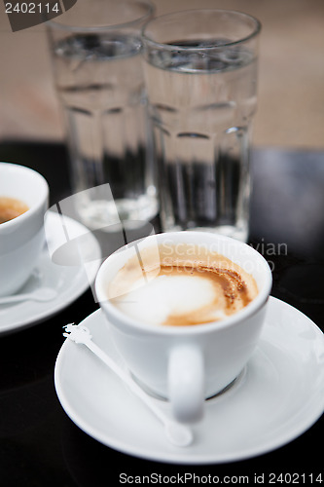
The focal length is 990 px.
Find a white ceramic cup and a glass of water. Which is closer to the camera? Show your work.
White ceramic cup: pixel (187, 345), depth ≈ 46.6 cm
Glass of water: pixel (202, 115), depth ≈ 65.4 cm
Comparison: 46.6 < 65.4
Closer: white ceramic cup
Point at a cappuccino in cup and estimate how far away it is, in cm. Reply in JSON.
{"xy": [185, 314], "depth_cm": 50.4}
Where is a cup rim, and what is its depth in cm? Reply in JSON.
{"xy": [187, 328], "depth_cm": 46.3}
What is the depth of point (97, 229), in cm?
71.0
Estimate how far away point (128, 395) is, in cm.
50.9
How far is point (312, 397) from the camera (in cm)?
48.7
